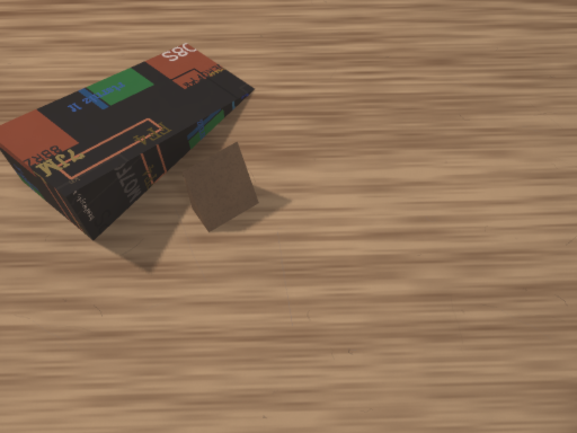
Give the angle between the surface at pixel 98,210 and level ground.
Around 90°.

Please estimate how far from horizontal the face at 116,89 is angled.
Around 20°.

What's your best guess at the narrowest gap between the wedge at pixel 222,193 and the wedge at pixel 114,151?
Around 1.4in.

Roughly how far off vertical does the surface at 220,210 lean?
Around 25°.

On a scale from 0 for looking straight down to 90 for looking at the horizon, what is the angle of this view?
Around 27°.

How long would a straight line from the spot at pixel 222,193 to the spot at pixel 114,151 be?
Around 3.1in.

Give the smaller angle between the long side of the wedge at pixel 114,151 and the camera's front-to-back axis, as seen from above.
Around 39°.

